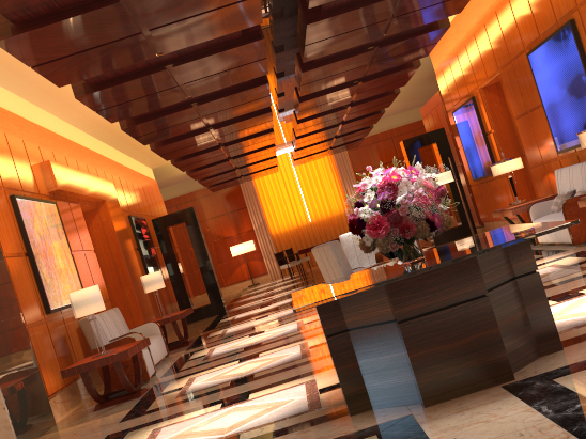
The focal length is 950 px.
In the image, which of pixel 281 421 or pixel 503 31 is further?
pixel 503 31

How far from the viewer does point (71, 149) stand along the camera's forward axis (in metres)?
15.7

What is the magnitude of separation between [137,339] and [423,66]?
45.2ft

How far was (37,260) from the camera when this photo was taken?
1114 cm

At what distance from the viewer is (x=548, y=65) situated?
12.4 metres

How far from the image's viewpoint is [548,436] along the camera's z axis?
3937mm

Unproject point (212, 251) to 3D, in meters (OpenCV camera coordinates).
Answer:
(-2.80, 1.12, 32.83)

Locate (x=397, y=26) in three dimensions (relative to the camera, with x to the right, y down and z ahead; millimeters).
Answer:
(1314, -2440, 12044)

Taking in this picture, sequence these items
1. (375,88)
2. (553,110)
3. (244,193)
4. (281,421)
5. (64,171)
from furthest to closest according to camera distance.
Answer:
(244,193) > (375,88) > (64,171) > (553,110) > (281,421)

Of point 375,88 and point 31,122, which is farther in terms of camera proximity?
point 375,88

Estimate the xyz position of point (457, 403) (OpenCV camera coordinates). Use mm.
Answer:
(878, 985, 5065)

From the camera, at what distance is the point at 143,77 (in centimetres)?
1035

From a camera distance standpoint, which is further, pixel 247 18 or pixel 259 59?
pixel 259 59

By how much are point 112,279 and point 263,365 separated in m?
7.61

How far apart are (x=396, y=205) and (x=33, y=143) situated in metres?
8.57

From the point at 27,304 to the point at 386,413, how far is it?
6.06 m

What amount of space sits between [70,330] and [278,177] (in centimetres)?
2136

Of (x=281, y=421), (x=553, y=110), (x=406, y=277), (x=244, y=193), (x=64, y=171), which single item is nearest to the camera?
(x=406, y=277)

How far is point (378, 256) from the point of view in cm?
1272

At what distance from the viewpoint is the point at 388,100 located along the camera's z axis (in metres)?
20.0

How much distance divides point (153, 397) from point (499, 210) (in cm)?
663

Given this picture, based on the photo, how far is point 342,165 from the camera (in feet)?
108

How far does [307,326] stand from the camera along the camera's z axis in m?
12.0
